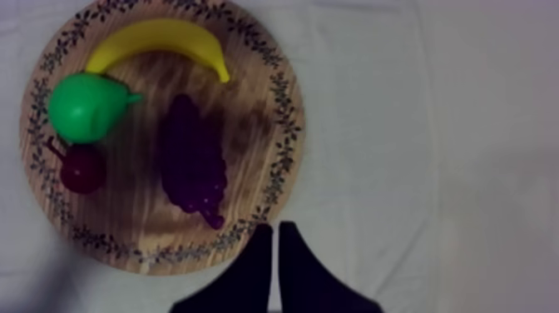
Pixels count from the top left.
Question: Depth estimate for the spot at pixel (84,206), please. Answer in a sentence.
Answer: It's roughly 272mm from the lens.

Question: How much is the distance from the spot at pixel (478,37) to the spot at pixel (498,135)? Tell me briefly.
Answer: Looks like 140mm.

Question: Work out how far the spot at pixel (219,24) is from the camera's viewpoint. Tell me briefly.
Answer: Approximately 313mm.

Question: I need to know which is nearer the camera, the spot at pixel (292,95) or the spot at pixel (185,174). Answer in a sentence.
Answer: The spot at pixel (185,174) is nearer.

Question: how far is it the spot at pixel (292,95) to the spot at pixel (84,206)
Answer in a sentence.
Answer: My estimate is 249mm.

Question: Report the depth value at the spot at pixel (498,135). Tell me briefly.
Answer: About 382mm.

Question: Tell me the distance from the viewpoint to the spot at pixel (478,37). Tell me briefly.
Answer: Looks like 372mm.

